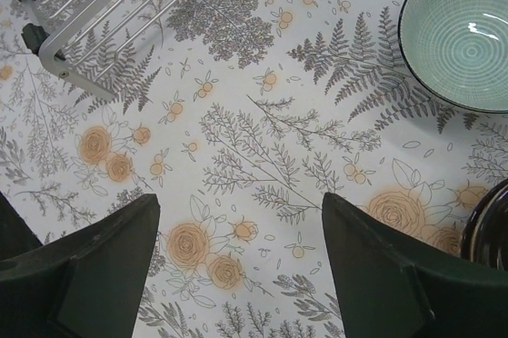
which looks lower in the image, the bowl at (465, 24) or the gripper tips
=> the gripper tips
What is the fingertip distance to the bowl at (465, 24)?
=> 8.9 in
